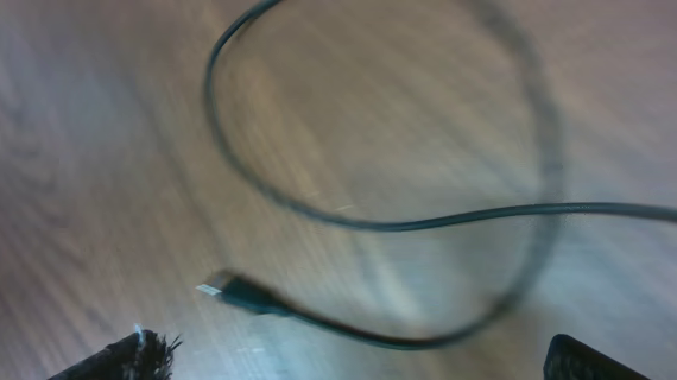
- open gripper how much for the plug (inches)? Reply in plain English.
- Just about 0.7 inches.
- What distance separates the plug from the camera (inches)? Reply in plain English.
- I'd estimate 8.4 inches.
